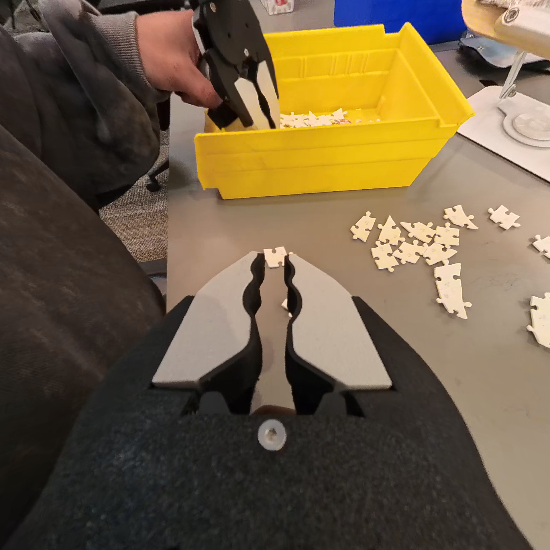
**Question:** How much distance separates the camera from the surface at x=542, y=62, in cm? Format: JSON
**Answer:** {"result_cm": 42.5}

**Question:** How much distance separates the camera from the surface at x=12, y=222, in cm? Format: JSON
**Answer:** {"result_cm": 14.5}

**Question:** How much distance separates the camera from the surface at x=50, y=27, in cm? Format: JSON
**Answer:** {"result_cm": 21.2}

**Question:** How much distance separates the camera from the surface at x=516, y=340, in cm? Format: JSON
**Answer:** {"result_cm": 23.1}

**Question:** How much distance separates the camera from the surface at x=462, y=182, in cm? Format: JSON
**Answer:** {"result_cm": 32.5}

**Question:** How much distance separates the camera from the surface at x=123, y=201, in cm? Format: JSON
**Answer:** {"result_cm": 124.4}

